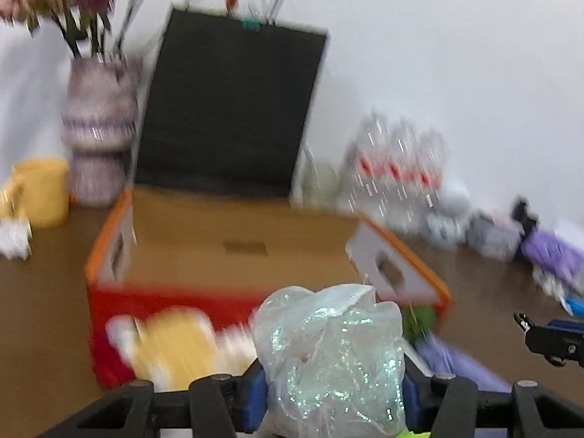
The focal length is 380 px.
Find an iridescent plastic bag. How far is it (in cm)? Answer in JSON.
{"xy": [329, 349], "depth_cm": 12.7}
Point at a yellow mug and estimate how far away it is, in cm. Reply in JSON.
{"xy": [34, 193], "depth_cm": 38.3}
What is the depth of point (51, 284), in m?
0.316
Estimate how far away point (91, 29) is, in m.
0.371
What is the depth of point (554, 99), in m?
0.731
